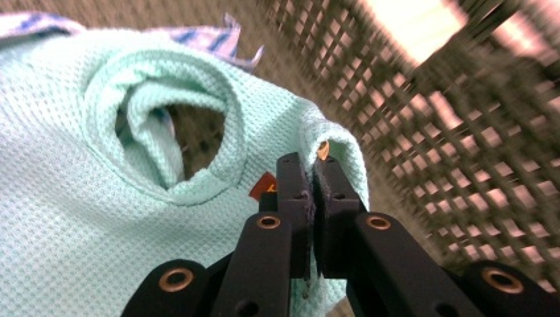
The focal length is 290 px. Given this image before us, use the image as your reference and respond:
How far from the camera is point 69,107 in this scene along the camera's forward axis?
5.20 inches

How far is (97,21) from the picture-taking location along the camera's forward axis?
6.88 inches

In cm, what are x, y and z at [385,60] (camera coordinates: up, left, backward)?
(4.8, -5.2, -13.9)

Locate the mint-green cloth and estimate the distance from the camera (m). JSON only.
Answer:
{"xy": [79, 198], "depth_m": 0.125}

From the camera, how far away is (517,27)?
0.290 ft

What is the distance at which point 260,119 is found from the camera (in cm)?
13.9

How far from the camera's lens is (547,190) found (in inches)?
4.29

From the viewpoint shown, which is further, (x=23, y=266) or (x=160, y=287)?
(x=23, y=266)

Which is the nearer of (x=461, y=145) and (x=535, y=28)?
(x=535, y=28)

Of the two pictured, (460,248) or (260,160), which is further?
(460,248)

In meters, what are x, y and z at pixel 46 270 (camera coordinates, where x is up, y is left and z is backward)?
(-0.044, 0.091, -0.111)

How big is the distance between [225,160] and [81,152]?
2.60 inches

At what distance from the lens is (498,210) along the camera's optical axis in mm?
132

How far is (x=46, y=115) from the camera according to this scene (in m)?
0.127

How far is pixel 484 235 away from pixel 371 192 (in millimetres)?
61

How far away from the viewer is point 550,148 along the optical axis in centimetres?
10.0

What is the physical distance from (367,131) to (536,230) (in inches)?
3.67

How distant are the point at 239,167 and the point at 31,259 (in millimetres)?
91
